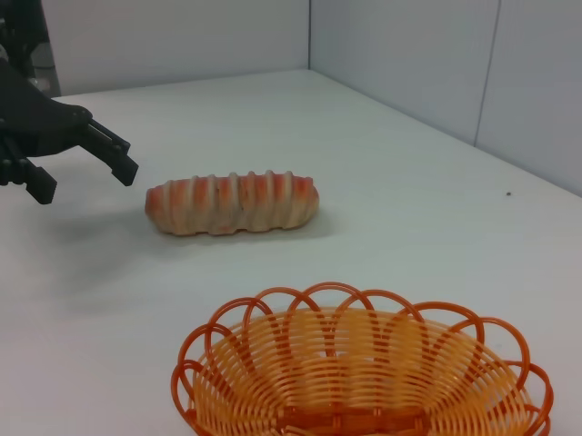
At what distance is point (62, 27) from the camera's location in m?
0.80

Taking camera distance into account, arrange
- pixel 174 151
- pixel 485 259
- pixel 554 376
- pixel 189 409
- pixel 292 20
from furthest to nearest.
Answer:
pixel 292 20, pixel 174 151, pixel 485 259, pixel 554 376, pixel 189 409

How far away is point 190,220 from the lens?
1.491 feet

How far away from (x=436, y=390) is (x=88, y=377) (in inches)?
7.81

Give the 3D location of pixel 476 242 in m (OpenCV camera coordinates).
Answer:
(0.149, 0.020, 0.459)

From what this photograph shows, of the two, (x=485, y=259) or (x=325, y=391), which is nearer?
(x=325, y=391)

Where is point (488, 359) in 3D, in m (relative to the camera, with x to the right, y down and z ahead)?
(0.101, 0.074, 0.292)

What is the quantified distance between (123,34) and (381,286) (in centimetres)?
63.4

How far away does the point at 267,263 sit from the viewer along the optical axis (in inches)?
16.96

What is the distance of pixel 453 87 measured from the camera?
2.214 feet

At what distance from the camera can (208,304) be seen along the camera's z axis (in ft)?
1.26

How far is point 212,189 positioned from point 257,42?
550 mm

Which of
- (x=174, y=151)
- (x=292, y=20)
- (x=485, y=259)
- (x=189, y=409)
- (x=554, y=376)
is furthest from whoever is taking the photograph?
(x=292, y=20)

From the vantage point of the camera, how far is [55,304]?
0.39 m

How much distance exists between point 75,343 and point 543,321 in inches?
11.97

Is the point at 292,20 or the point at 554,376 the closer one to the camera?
the point at 554,376

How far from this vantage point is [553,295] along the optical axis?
0.40 metres

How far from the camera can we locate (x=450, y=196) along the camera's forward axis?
21.12 inches

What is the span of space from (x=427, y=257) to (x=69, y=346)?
267 millimetres

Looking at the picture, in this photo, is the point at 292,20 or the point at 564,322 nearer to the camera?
the point at 564,322

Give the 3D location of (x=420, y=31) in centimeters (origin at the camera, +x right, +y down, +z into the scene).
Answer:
(15.7, -24.0, 70.8)

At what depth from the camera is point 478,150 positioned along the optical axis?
64.6 centimetres

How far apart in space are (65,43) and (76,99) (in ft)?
0.27
